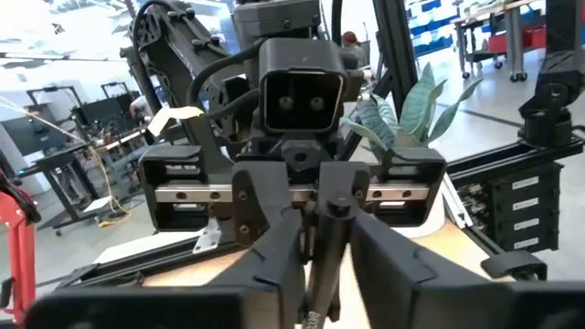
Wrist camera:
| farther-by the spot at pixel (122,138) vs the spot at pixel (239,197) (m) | 4.25 |
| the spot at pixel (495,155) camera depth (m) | 0.55 |
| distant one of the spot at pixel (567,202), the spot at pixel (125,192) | spot at pixel (125,192) |
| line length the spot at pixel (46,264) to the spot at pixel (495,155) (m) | 3.81 |
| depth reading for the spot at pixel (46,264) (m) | 2.90 |
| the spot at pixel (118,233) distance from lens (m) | 3.12 |
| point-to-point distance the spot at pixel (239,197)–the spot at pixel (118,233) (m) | 3.56 |
